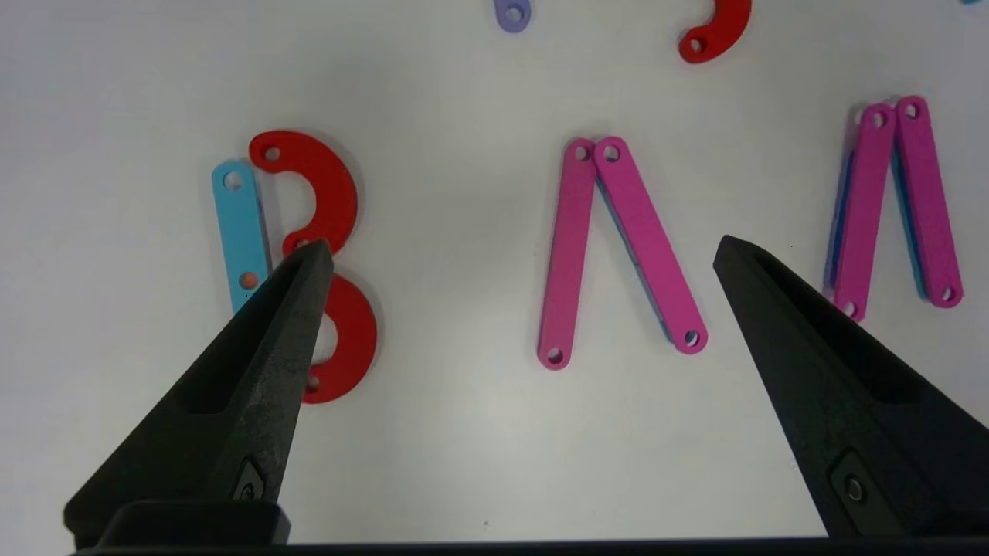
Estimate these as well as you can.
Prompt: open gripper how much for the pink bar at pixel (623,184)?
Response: I'd say 22 millimetres.

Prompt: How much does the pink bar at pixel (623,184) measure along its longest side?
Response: It measures roughly 132 millimetres.

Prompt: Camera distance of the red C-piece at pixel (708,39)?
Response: It's 282 millimetres away.

